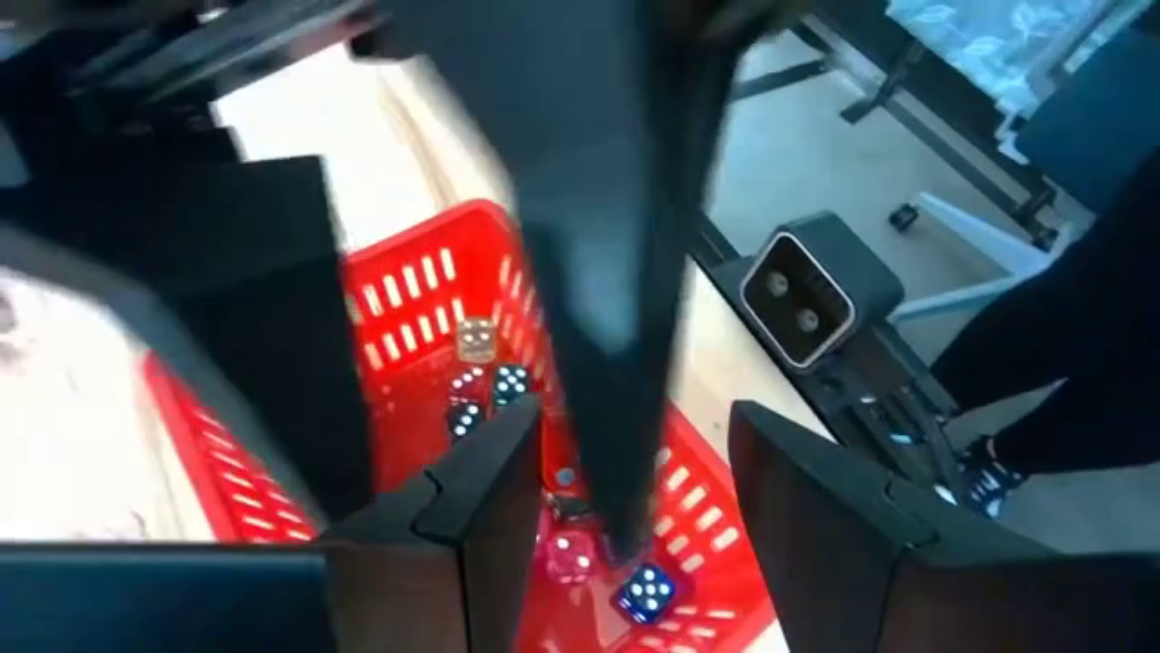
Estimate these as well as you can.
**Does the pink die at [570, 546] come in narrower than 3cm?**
Yes.

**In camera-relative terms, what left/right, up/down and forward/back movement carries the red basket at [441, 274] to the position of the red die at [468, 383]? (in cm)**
Right by 0.9cm; down by 3.9cm; forward by 0.3cm.

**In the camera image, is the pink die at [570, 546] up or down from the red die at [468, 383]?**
Down.

